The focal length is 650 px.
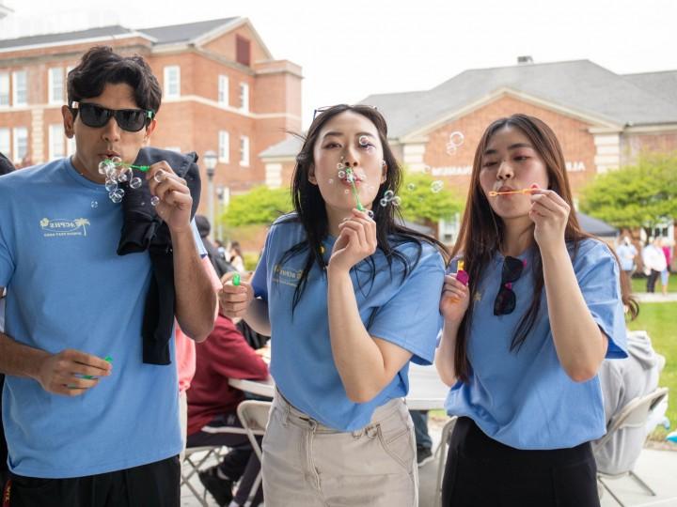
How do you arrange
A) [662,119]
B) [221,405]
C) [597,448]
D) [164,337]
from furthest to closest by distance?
[662,119] > [221,405] > [597,448] > [164,337]

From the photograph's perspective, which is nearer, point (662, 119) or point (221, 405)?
point (221, 405)

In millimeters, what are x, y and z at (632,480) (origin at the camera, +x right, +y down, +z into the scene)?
(1362, 1052, 2990)

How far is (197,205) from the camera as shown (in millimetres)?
1331

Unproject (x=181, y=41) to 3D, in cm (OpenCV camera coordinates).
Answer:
(-225, -305, 928)

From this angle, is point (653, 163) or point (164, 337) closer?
point (164, 337)

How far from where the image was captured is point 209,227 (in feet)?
11.9

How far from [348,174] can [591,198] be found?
375 centimetres

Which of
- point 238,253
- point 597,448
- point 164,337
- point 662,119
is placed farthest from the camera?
point 238,253

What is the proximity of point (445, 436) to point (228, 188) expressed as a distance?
327 inches

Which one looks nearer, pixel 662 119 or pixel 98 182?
pixel 98 182

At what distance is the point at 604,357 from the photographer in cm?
110

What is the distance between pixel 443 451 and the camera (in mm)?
2197

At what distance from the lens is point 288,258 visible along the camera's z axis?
1216 mm

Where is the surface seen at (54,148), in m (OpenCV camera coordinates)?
(-3.25, -1.20, 7.38)

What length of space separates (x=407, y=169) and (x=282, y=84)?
7.28 meters

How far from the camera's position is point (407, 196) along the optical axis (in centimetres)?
466

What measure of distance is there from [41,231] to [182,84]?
9.62 m

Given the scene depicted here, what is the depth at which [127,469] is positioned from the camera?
3.78ft

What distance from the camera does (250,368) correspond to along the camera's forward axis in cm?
243

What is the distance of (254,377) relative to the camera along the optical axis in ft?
7.99

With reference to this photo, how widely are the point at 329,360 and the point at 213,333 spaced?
4.60ft

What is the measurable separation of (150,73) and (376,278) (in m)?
0.61
